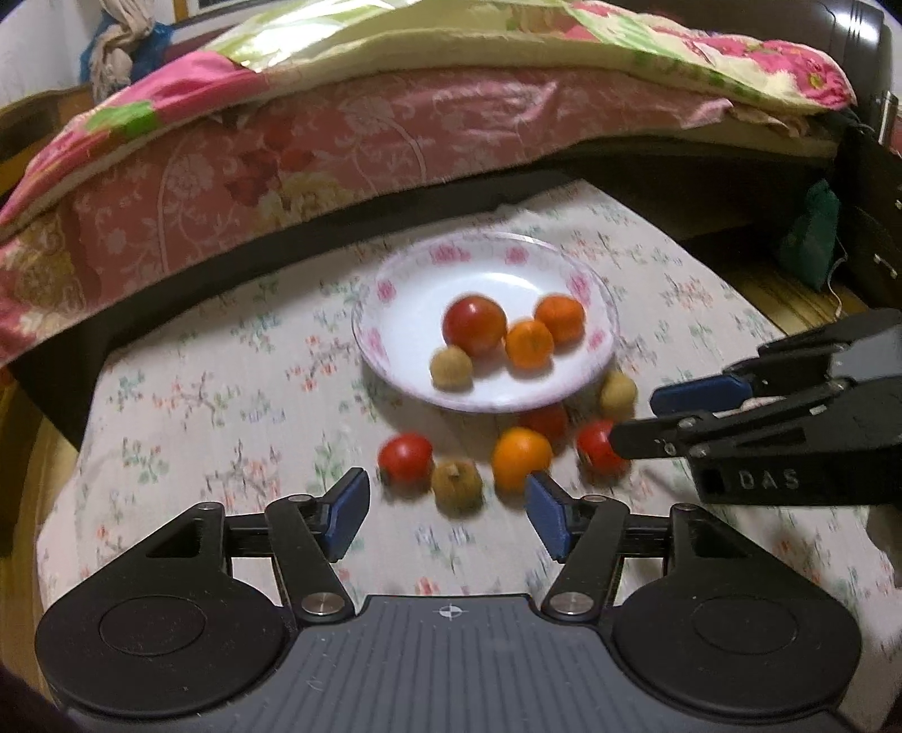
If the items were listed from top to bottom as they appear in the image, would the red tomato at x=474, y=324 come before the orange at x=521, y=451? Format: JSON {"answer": "yes"}
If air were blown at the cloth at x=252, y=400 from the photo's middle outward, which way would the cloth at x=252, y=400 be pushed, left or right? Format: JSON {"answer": "left"}
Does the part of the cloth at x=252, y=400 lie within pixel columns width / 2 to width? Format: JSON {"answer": "no"}
